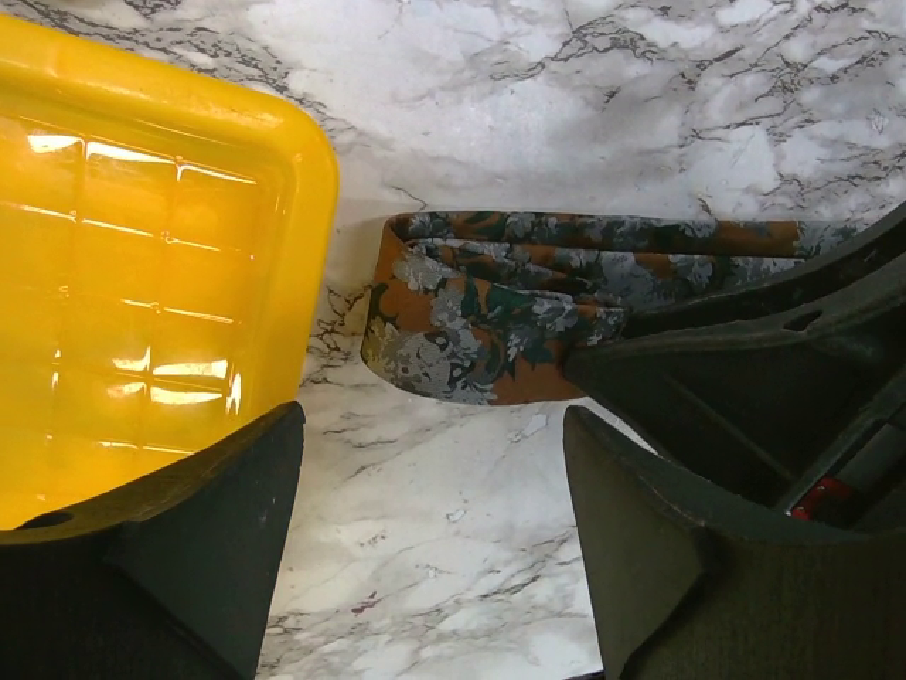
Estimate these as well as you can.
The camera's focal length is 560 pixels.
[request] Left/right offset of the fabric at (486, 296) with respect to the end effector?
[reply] Right: 15 mm.
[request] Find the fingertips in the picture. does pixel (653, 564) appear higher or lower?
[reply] Lower.
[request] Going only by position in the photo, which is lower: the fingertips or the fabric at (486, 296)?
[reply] The fingertips.
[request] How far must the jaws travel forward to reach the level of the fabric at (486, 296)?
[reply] 39 mm.
